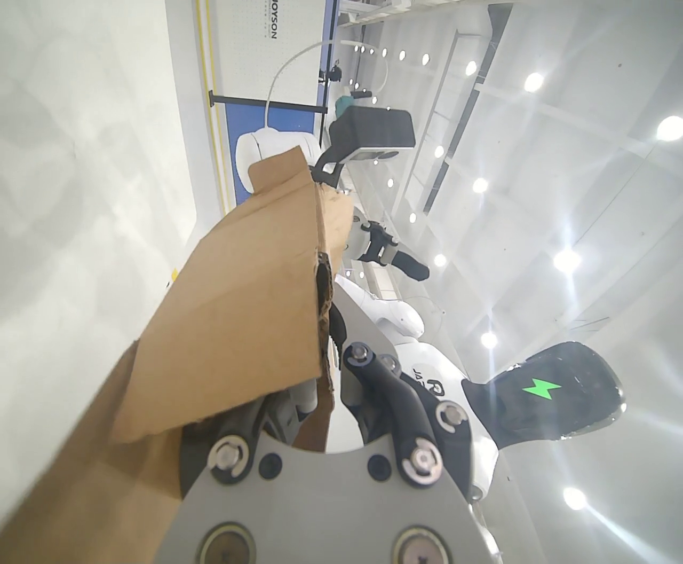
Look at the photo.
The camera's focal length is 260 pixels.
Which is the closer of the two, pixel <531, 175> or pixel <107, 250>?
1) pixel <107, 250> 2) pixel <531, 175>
1
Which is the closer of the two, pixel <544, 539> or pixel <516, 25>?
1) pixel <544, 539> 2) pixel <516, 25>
1
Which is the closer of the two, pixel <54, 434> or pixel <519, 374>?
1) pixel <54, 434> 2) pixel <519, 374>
1
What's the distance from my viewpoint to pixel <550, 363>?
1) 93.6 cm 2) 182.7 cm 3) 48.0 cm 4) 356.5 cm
3
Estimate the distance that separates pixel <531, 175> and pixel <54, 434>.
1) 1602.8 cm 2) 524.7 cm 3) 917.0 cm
2
